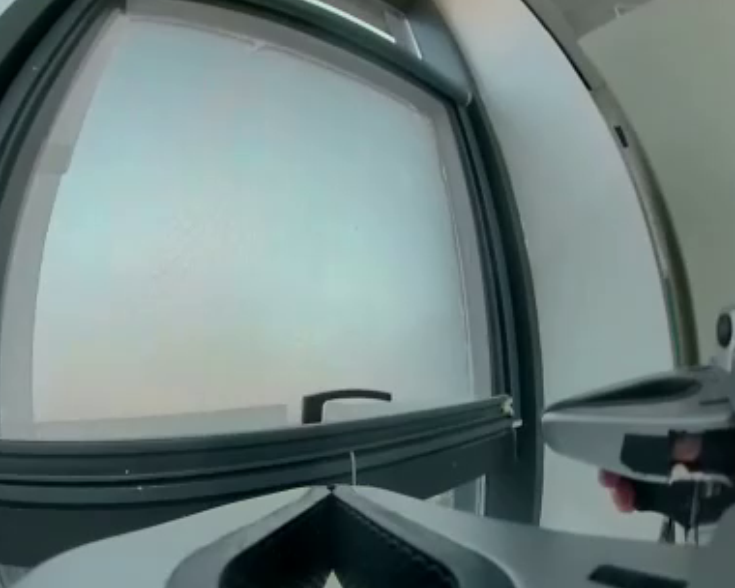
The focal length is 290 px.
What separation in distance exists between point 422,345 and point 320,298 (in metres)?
0.21

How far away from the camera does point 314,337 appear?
1.330 ft

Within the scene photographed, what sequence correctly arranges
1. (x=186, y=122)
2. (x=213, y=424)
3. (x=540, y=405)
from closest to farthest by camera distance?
(x=213, y=424) < (x=186, y=122) < (x=540, y=405)

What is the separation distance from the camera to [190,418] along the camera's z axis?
0.920ft

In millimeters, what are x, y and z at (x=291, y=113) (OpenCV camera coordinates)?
(-130, -339, 502)

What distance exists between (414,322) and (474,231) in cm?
26.4

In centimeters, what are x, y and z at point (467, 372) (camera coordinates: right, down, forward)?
(20.9, 15.7, 58.3)

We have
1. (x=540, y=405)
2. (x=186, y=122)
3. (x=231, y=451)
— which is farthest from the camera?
(x=540, y=405)

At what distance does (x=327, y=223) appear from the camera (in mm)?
476

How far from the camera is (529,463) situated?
494 mm

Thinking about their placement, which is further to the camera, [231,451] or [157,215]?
[157,215]

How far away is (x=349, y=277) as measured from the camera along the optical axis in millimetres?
470

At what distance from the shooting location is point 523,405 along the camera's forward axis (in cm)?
52.5

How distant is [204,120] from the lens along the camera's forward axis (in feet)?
1.30

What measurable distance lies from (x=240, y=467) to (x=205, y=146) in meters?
0.44

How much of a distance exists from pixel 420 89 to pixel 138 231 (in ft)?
2.29

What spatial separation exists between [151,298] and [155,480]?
0.21m

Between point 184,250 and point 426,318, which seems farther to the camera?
point 426,318

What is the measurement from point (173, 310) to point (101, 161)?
23.8 centimetres

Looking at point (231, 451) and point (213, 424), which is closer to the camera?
point (231, 451)

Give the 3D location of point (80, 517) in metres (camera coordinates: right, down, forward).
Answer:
(-0.258, 0.192, 0.138)

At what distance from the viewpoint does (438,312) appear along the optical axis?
1.882ft

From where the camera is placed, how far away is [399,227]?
57.4 cm
